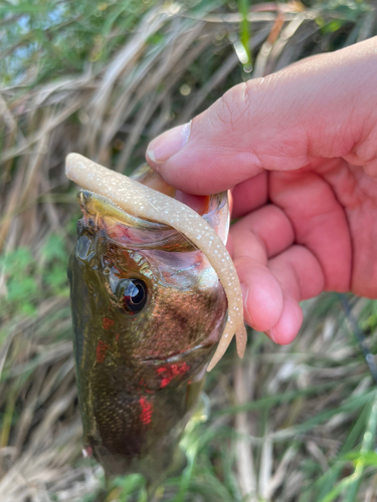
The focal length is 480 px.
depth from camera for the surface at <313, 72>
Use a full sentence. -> The depth of the surface at <313, 72> is 15.4 centimeters.
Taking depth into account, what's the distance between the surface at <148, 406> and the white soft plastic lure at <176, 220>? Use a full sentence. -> A string stretched from the surface at <148, 406> to the white soft plastic lure at <176, 220> would measure 8.3 centimeters.
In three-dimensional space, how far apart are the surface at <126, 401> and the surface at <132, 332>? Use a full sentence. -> distance from the surface at <126, 401> to the surface at <132, 332> is roughly 3.6 centimeters
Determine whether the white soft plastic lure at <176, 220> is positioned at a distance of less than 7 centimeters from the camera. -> No
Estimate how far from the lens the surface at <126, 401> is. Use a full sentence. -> The camera depth at the surface at <126, 401> is 17.8 centimeters.
